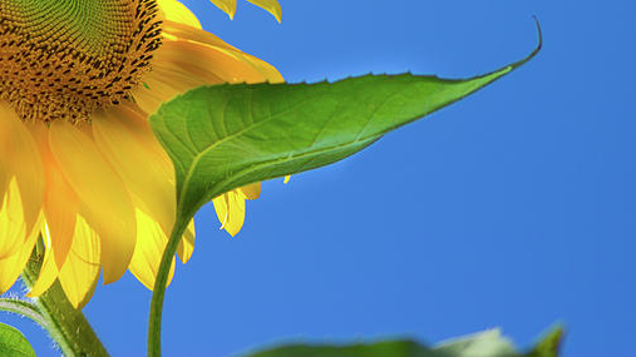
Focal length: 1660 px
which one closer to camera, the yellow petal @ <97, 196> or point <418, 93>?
point <418, 93>
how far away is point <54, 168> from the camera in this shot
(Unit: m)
0.652
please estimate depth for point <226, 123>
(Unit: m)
0.560
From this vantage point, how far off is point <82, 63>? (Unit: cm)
68.9
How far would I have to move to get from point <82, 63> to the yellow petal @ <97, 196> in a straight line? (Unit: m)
0.065
